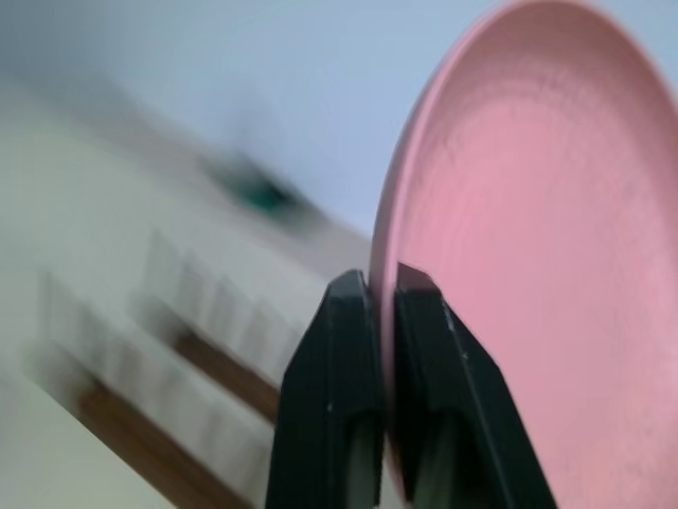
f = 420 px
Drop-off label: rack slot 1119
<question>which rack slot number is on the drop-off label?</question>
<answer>1119</answer>
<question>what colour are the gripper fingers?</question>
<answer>Black</answer>
<question>quick check: the spot at (x=574, y=470) or the spot at (x=389, y=318) closer to cam? Format: JSON</question>
<answer>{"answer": "spot at (x=389, y=318)"}</answer>
<question>How much deeper does the pink plate @ (x=530, y=244) sit in the image than the spot at (x=452, y=277), in centimeters? Format: JSON</question>
<answer>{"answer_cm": 2.0}</answer>
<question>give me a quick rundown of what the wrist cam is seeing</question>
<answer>A dark gripper is holding a pink plate by its rim, with the plate filling the right side of the view. The background is badly blurred, with a pale surface, a wire rack-like shape with brown strips at lower left, and a small green item further back. Behind that is a plain light bluish-grey area.</answer>
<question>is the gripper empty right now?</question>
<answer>No, it's holding something</answer>
<question>If you measured straight from the spot at (x=642, y=389) to the pink plate @ (x=530, y=244) with a ruler, what would you get, in centimeters? Format: JSON</question>
<answer>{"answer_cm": 8.8}</answer>
